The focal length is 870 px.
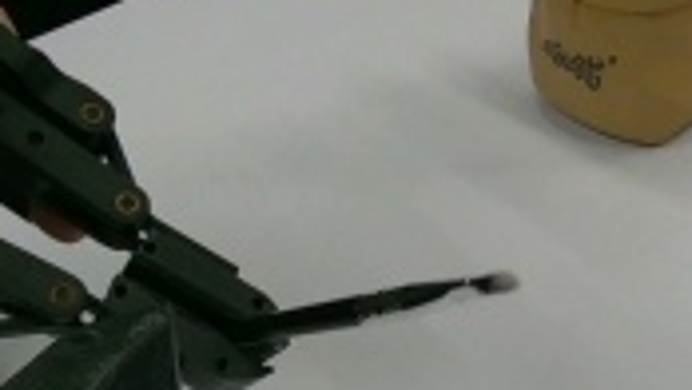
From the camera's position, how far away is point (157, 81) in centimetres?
46.8

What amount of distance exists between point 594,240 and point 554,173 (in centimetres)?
4.3

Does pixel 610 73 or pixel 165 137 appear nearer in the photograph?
pixel 610 73

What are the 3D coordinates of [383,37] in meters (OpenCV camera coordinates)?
(0.021, -0.079, 0.450)

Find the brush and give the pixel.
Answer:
(379,300)

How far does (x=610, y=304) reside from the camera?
0.904ft

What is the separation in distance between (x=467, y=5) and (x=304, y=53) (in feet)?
0.289

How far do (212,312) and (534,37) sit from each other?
0.206 metres

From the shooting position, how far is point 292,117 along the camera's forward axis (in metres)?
0.411

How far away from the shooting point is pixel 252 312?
0.653 feet

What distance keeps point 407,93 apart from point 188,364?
235 millimetres

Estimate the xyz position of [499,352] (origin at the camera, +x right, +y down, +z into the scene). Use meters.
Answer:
(0.049, 0.051, 0.272)

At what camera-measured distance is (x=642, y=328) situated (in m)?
0.265

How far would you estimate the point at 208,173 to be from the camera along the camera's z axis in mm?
390

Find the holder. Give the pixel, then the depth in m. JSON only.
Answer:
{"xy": [634, 5], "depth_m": 0.299}

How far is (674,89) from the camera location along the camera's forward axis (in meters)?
0.317

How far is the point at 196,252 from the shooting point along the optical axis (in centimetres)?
20.9

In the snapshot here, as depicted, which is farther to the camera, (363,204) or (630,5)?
(363,204)

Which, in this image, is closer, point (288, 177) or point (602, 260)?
point (602, 260)
